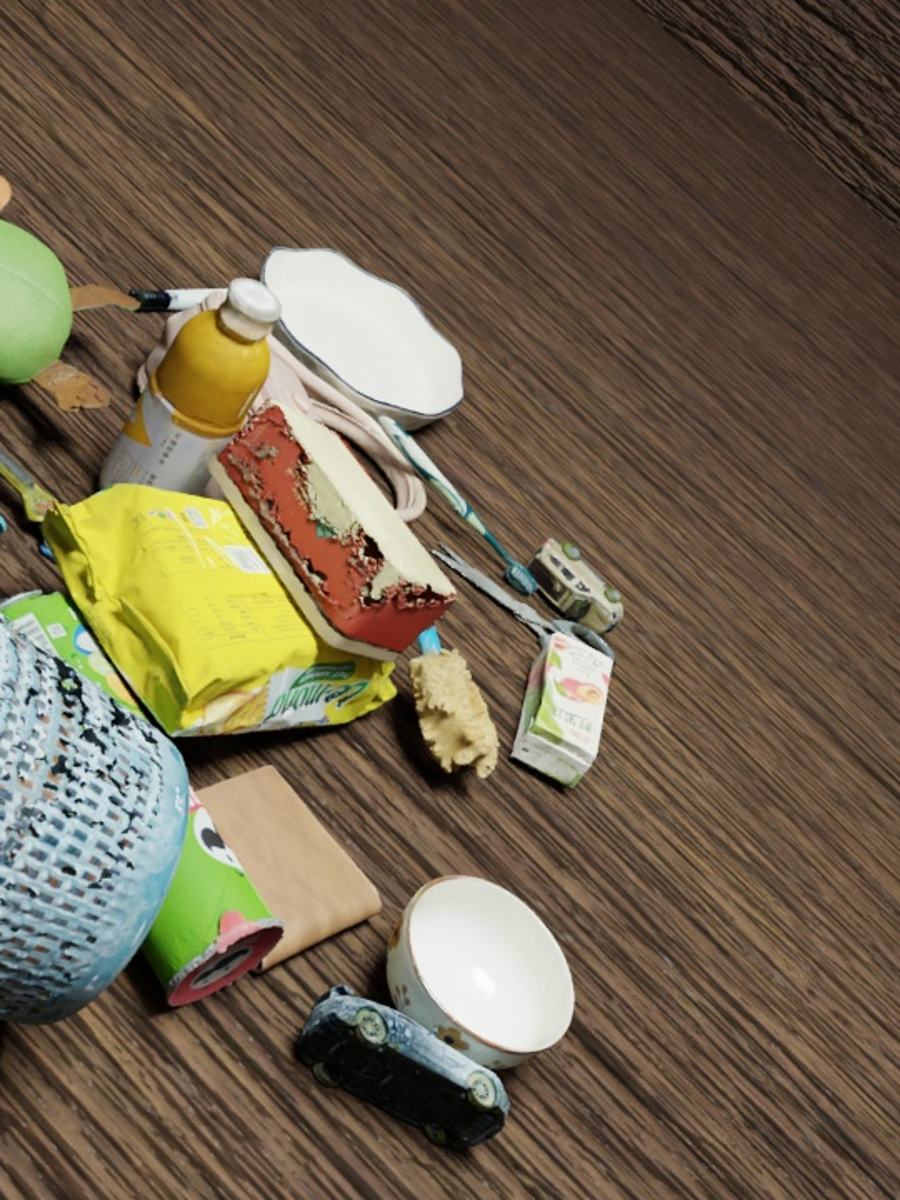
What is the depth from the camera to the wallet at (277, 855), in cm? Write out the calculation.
Edges: (259, 767), (323, 941)
Actual size parallel to the image plane ≈ 10.8 cm
Size in pixels = √((323 - 259)² + (941 - 767)²) = 185 px
Focal length ≈ 1530 px
Distance from the camera = focal length · actual size / size in pixels = 1530 · 10.8 / 185 = 89.3 cm
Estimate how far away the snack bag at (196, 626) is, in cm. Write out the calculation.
Edges: (88, 496), (325, 726)
Actual size parallel to the image plane ≈ 20.4 cm
Size in pixels = √((325 - 88)² + (726 - 496)²) = 330 px
Distance from the camera = focal length · actual size / size in pixels = 1530 · 20.4 / 330 = 94.6 cm
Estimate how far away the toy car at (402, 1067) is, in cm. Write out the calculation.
Edges: (306, 1018), (505, 1123)
Actual size parallel to the image plane ≈ 12.1 cm
Size in pixels = √((505 - 306)² + (1123 - 1018)²) = 225 px
Distance from the camera = focal length · actual size / size in pixels = 1530 · 12.1 / 225 = 82.3 cm
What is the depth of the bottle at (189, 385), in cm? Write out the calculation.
Edges: (257, 280), (149, 486)
Actual size parallel to the image plane ≈ 15.3 cm
Size in pixels = √((257 - 149)² + (486 - 280)²) = 233 px
Distance from the camera = focal length · actual size / size in pixels = 1530 · 15.3 / 233 = 100.5 cm
